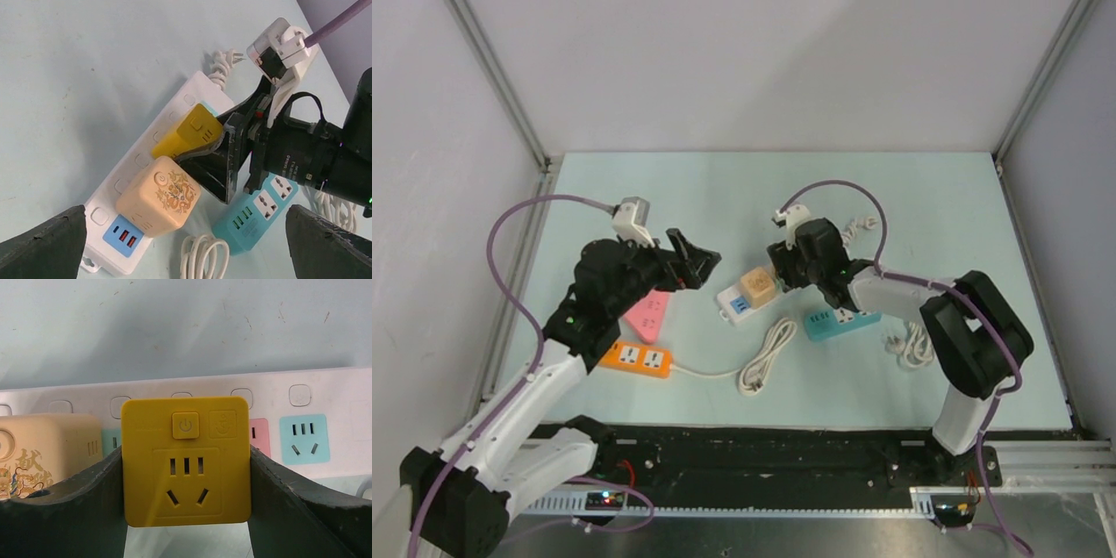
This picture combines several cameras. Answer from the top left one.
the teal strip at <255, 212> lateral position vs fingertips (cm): right by 9.0
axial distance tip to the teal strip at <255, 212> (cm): 17.0
